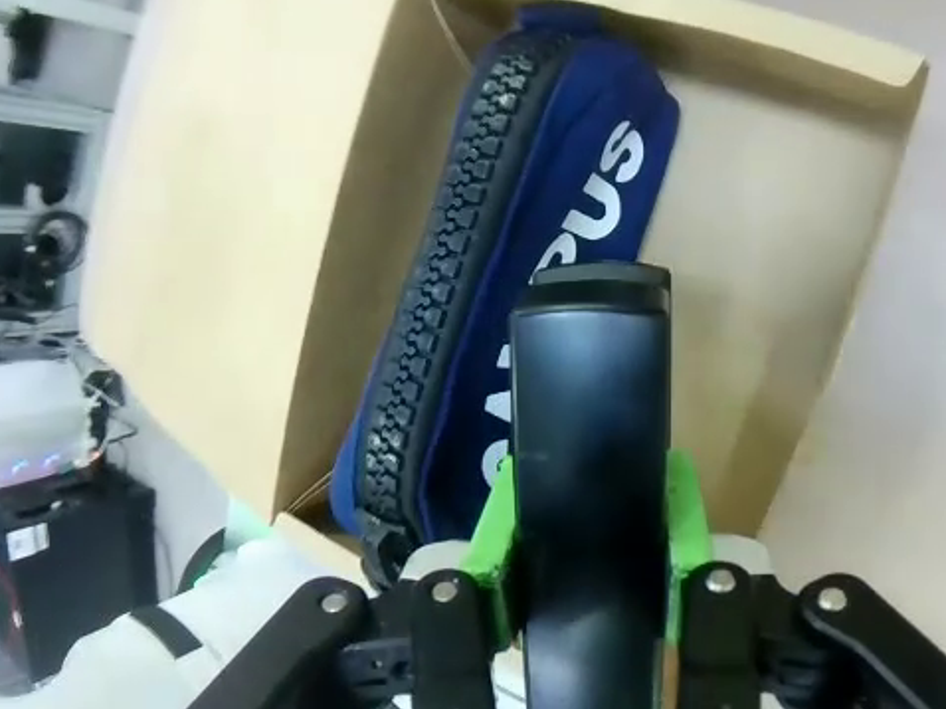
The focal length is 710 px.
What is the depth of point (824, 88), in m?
0.25
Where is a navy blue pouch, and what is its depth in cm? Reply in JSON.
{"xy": [541, 208], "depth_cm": 23.4}
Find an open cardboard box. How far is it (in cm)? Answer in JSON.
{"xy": [717, 18], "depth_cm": 19.4}
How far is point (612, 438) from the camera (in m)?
0.12
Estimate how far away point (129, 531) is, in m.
1.64
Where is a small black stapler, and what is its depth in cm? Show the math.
Position in the image: (592, 405)
Edges: (517, 505), (668, 504)
Size in the image = √((668 − 517)² + (505 − 504)²) = 151 px
Actual size ≈ 2.6 cm
Distance = focal length × actual size ÷ size in the image = 710 × 2.6 ÷ 151 = 12.2 cm
